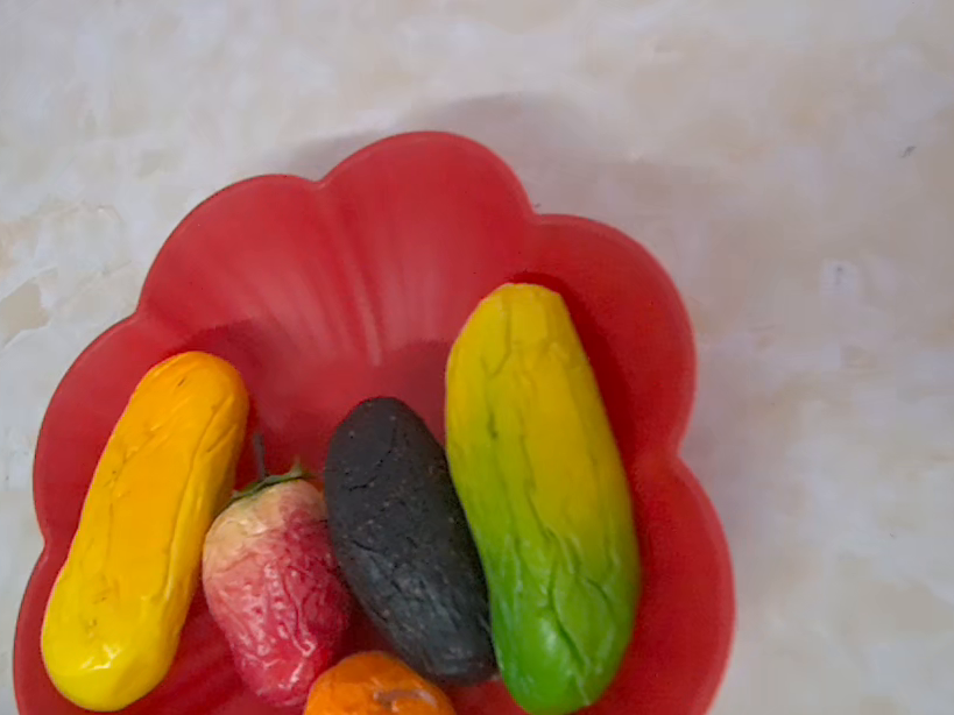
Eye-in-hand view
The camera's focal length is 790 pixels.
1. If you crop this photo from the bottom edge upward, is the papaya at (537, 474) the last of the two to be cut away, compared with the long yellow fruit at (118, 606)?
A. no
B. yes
B
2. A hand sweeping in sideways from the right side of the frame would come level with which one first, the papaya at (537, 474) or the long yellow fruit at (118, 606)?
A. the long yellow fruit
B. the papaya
B
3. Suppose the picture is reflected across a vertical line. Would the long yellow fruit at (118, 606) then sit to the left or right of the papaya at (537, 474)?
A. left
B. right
B
